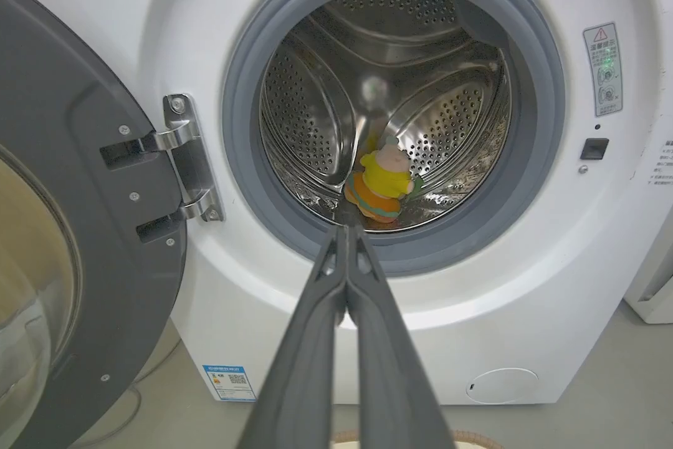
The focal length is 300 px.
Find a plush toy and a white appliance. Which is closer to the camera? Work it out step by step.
Plush toy: at (378, 186), depth ≈ 63.7 cm
White appliance: at (550, 103), depth ≈ 27.6 cm
Comparison: 27.6 < 63.7
Closer: white appliance
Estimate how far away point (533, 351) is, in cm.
43.5
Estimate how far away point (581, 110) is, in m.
0.281
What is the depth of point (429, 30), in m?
0.566
